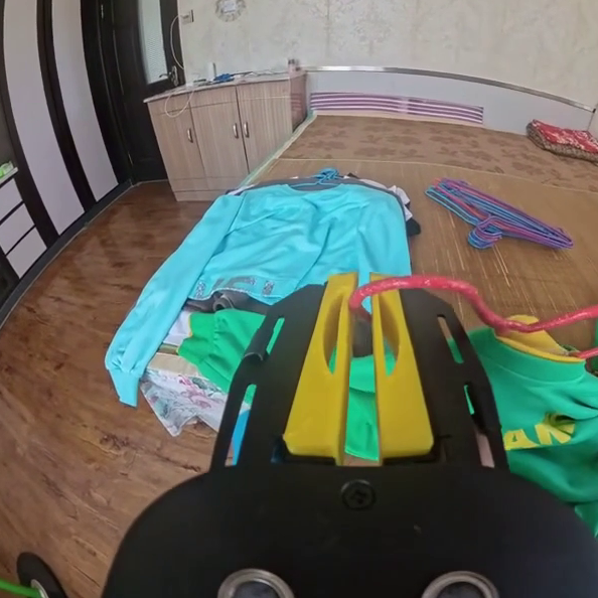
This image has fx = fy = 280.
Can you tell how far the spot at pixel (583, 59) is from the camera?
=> 3.1 ft.
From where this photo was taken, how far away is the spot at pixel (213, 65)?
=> 6.5 ft.
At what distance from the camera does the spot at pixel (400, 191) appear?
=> 2.9 ft.
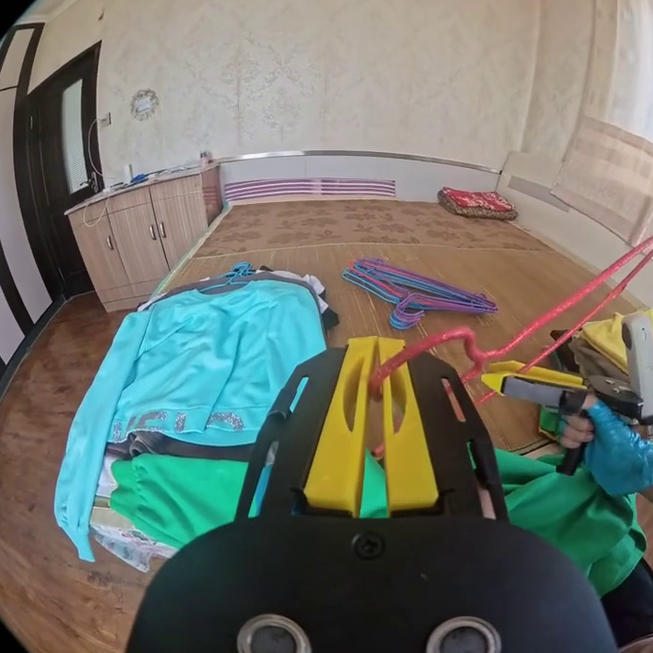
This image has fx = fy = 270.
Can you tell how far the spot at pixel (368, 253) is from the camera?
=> 3.9 ft.
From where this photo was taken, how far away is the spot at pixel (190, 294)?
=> 2.7 ft.
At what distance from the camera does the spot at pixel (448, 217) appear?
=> 5.9 ft.
